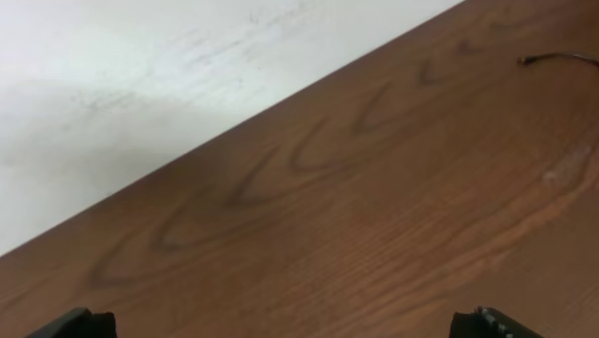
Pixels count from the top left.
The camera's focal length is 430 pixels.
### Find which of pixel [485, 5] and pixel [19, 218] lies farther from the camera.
pixel [485, 5]

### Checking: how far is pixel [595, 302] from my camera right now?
approximately 48.1 cm

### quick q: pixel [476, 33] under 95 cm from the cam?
yep

